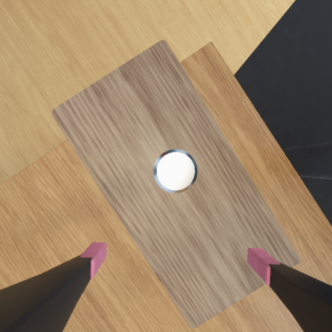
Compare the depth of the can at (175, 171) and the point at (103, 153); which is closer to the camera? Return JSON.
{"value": "can at (175, 171)"}
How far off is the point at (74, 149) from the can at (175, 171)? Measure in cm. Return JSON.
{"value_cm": 23.3}
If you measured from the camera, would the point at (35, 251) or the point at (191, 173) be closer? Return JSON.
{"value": "point at (191, 173)"}
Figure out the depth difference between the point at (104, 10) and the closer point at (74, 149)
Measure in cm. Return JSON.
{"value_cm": 84.1}
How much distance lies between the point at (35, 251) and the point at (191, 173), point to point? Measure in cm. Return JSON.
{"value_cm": 35.4}
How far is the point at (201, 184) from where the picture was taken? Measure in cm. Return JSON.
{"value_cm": 33.4}
